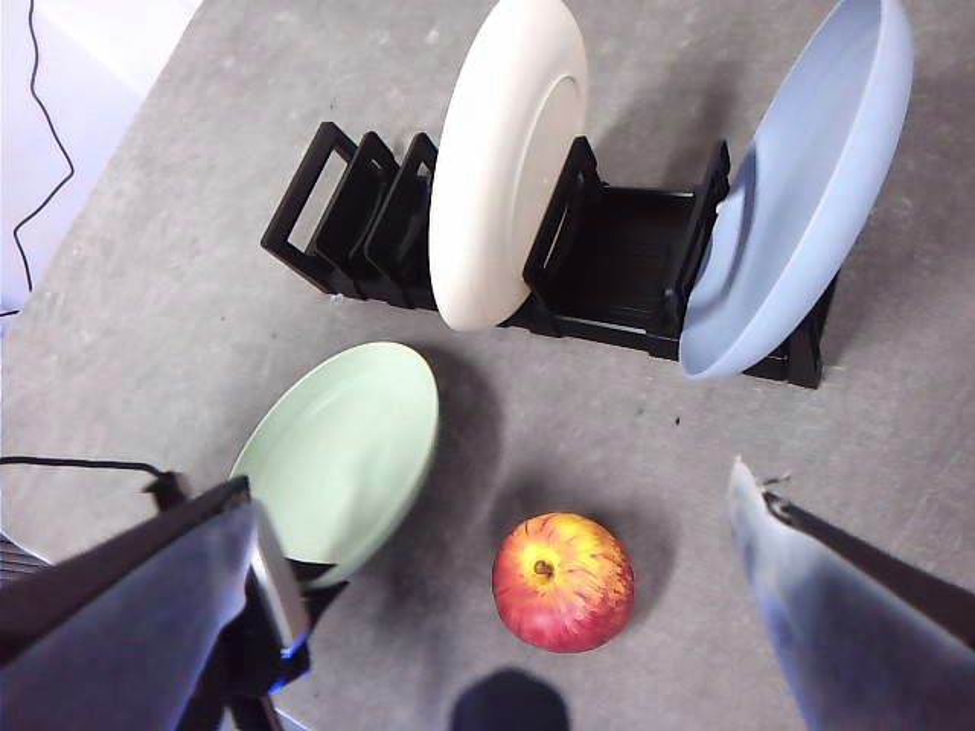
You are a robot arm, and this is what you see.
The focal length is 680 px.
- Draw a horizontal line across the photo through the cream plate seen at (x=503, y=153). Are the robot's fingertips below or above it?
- Below.
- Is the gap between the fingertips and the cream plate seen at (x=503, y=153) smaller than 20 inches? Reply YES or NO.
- YES.
